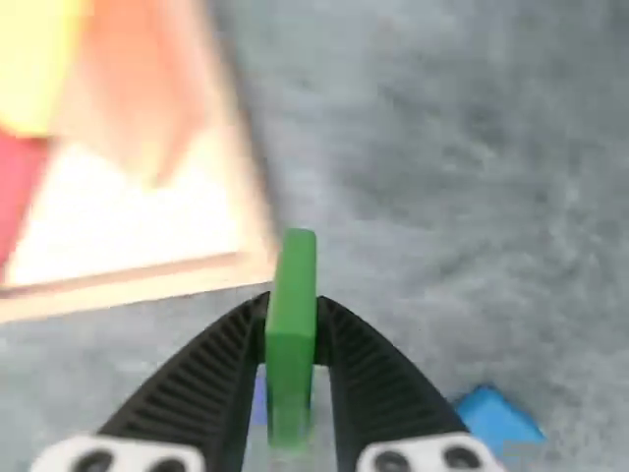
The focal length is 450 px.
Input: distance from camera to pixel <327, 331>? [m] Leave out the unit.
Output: 0.11
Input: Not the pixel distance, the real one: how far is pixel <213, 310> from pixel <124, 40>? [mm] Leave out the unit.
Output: 99
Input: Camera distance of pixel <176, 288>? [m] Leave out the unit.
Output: 0.16
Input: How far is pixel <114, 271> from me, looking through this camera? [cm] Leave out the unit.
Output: 17
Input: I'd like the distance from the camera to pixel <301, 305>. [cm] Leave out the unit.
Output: 10
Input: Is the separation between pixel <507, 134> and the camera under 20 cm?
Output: Yep.
